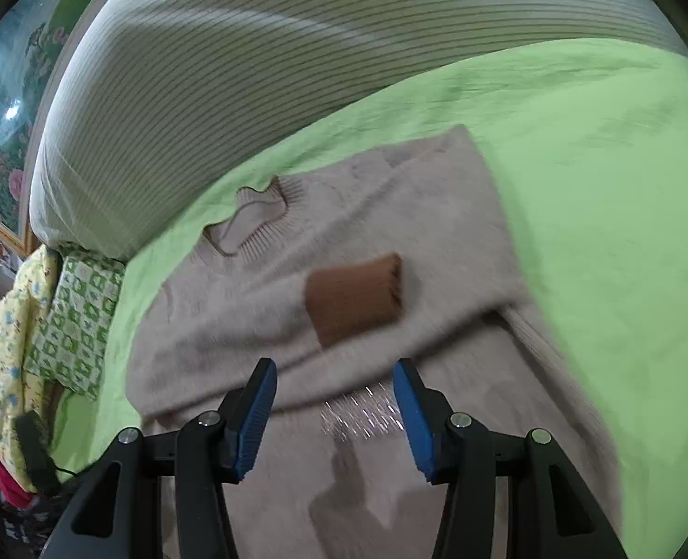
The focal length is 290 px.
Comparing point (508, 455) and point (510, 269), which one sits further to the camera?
point (510, 269)

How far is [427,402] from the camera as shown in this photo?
3.37 inches

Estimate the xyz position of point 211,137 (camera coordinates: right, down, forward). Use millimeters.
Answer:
(-165, -183, 309)

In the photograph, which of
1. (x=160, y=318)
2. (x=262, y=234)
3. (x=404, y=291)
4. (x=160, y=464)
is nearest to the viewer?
(x=160, y=464)

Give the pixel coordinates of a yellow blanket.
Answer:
[16,337]

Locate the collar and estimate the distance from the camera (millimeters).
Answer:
(253, 216), 279 millimeters

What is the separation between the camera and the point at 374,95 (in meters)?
0.271

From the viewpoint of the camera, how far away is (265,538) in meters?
0.147

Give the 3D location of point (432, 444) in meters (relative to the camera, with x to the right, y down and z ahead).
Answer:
(0.025, 0.045, 0.068)

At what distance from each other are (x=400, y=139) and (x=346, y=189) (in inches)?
3.07

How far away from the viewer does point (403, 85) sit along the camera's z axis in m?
0.254

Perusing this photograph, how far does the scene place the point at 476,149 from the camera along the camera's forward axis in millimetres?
184

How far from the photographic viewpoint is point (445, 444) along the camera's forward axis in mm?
68

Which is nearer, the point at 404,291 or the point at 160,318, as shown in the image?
the point at 404,291

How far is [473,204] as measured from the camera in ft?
0.544

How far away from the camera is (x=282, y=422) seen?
189 mm

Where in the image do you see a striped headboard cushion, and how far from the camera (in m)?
[243, 77], 0.251 m

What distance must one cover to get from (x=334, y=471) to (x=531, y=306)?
156mm

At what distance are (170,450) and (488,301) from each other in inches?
5.97

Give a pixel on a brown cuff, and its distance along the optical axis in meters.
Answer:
[353,298], 0.177 meters

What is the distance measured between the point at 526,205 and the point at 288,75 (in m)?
0.268
